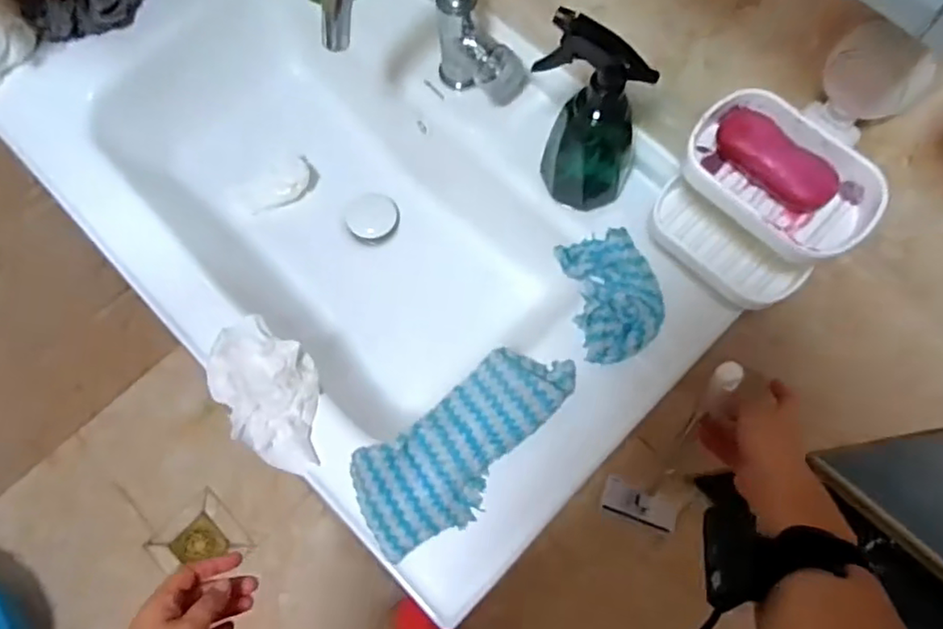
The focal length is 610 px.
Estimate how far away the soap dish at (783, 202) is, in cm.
48.5
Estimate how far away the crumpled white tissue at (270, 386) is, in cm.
57.1
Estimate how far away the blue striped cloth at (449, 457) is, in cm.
55.5
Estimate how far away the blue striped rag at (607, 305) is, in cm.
59.6
